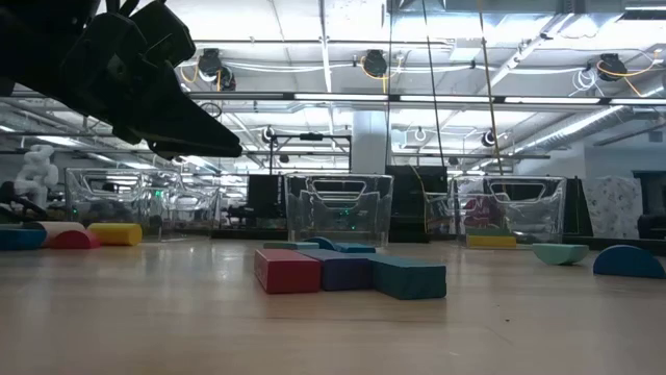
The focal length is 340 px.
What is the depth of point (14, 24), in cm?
25.8
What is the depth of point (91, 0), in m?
0.278
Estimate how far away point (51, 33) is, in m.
0.264
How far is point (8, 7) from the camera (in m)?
0.265
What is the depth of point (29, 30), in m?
0.259
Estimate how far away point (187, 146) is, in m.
0.311
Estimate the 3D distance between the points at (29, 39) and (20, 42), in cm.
0.7
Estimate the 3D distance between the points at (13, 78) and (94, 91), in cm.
13.7
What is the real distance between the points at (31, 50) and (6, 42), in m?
0.018
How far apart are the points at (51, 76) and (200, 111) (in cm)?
11.3
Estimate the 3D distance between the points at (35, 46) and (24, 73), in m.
0.024
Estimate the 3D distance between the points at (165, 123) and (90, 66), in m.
0.067
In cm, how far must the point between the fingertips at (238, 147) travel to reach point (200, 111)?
4.4
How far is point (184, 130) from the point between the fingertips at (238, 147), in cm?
4.8
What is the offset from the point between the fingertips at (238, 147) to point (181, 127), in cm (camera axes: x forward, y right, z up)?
-3.5, -3.5, 1.1
